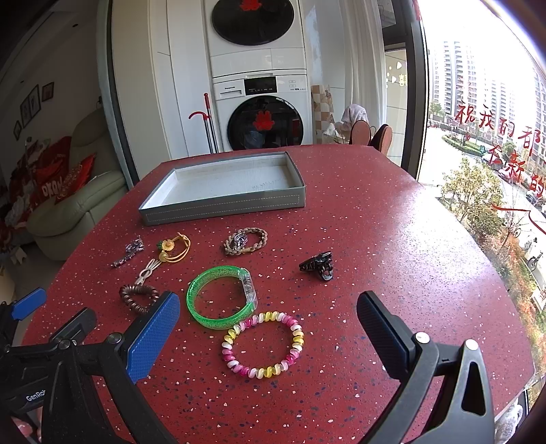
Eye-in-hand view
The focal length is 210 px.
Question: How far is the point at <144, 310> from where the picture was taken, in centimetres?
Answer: 19.1 cm

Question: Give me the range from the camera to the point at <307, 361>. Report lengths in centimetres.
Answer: 15.1 cm

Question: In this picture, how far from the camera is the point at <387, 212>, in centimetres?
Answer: 30.8 cm

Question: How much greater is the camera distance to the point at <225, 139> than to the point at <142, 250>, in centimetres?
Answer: 100.1 cm

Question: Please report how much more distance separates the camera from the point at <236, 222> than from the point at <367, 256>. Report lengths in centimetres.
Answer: 8.4 cm

